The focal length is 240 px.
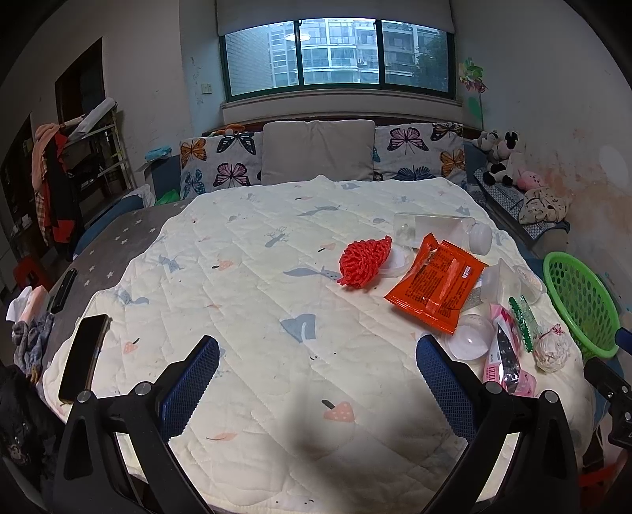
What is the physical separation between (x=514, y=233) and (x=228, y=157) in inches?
60.47

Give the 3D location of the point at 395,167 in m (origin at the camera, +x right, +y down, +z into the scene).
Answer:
(0.408, -0.511, 1.105)

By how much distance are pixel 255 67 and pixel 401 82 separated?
49.82 inches

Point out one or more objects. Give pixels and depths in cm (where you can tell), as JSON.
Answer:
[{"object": "orange bag", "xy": [435, 287], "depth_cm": 23.7}, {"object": "clear bottle", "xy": [442, 233]}, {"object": "remote", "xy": [63, 289]}, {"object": "black phone", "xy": [83, 358]}]

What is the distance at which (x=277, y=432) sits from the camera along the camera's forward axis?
181 millimetres

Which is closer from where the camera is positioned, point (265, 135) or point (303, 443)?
point (303, 443)

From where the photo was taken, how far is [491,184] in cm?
106.6

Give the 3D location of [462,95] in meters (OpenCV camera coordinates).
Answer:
(1.208, -1.421, 1.329)

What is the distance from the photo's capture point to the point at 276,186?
2.092 ft

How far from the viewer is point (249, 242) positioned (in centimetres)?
42.8

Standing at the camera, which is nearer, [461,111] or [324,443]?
[324,443]

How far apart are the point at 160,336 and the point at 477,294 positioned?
0.41 metres

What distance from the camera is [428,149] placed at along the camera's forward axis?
1.05 meters

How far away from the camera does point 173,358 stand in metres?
0.24

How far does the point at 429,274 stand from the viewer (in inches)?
9.83

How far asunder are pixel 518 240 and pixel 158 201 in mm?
2134

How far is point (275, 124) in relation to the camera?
1.12m

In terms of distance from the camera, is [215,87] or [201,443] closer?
[201,443]
